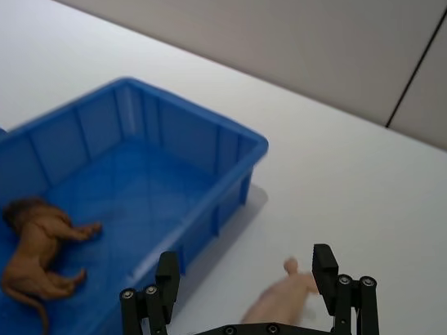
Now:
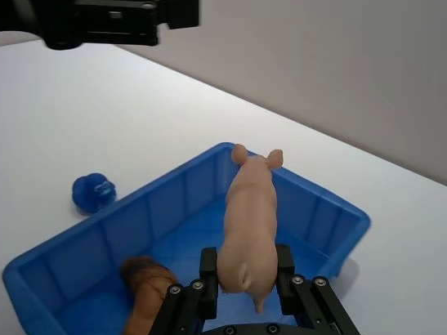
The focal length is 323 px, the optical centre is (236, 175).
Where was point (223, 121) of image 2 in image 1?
[138, 64]
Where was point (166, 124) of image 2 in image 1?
[74, 69]
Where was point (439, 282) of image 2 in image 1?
[342, 202]
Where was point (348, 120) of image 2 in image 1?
[267, 58]
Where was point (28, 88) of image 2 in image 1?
out of view
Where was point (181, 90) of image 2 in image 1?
[93, 33]
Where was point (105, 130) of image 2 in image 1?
[0, 77]
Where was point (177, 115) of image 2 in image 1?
[87, 60]
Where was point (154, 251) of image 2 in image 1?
[51, 195]
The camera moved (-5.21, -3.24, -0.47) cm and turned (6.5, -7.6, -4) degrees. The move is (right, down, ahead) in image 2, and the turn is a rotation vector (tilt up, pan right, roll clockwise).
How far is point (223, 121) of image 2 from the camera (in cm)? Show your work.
Same point in image 1: (138, 64)
Lens distortion: small
Without the rotation = (138, 64) rotated by (-6.5, 7.6, 4) degrees = (192, 101)
Parallax in x = 192 - 223 = -31 px
Pixels from centre = 192 - 236 = -44 px
Depth = (focal length * move right - pixels from centre * move ahead) / parallax = (323 * (-5.21) - (-44) * (-0.47)) / (-31) = (-1682.83 - 20.68) / (-31) = -1703.51 / (-31) = 55.0 cm
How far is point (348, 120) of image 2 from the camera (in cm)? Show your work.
Same point in image 1: (267, 58)
Lens distortion: small
Without the rotation = (267, 58) rotated by (-6.5, 7.6, 4) degrees = (316, 100)
Parallax in x = 316 - 348 = -32 px
Pixels from centre = 316 - 236 = 80 px
Depth = (focal length * move right - pixels from centre * move ahead) / parallax = (323 * (-5.21) - 80 * (-0.47)) / (-32) = (-1682.83 - (-37.6)) / (-32) = -1645.23 / (-32) = 51.4 cm
